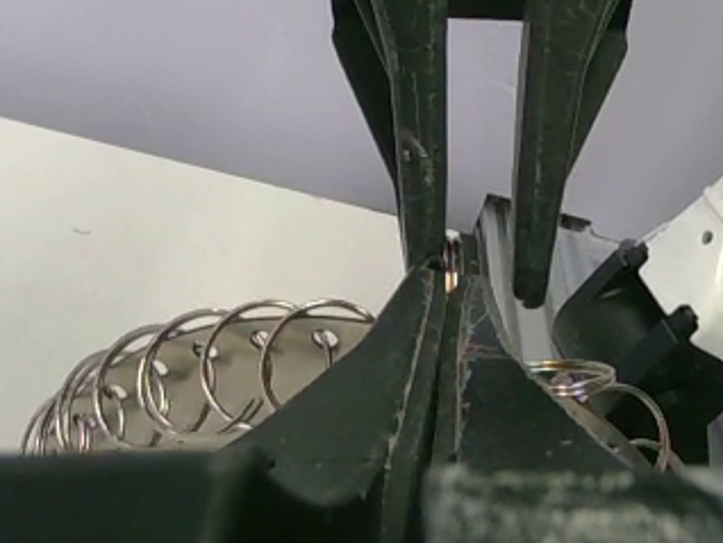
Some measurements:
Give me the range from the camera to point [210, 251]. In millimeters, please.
~601 millimeters
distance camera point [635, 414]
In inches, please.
~16 inches
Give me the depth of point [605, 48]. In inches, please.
~6 inches
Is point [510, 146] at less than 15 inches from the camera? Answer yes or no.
No
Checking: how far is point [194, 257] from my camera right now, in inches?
~23 inches
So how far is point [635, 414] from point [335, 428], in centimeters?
~36 centimeters
